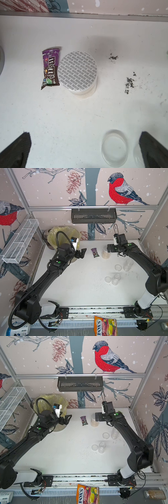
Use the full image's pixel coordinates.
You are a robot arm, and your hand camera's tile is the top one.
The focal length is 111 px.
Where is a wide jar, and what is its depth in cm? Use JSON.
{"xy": [77, 72], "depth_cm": 22.8}
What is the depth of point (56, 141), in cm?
30.8
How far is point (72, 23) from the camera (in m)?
0.414
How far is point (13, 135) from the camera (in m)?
0.323
